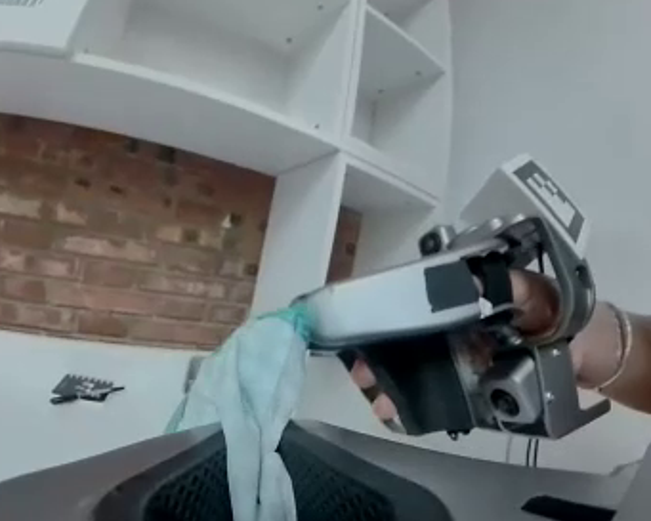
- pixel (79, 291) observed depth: 0.466 m.
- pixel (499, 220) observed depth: 0.154 m.
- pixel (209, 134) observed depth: 0.448 m.
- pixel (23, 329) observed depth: 0.389 m.
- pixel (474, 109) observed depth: 0.796 m.
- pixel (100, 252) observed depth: 0.491 m.
